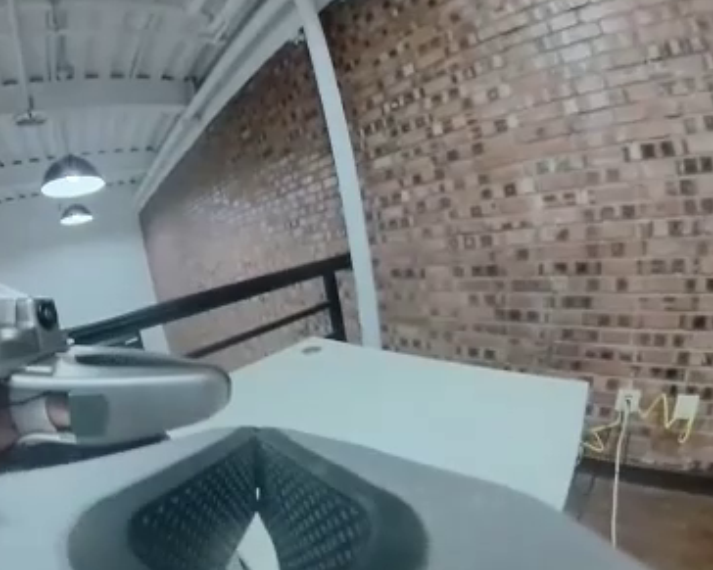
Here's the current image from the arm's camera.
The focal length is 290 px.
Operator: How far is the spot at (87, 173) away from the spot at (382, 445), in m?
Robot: Around 2.417m.
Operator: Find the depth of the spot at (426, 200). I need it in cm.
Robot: Around 136.2cm.
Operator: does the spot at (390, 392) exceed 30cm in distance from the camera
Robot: Yes.
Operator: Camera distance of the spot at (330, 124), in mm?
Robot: Around 1349mm.
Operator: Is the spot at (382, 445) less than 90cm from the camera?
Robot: Yes.
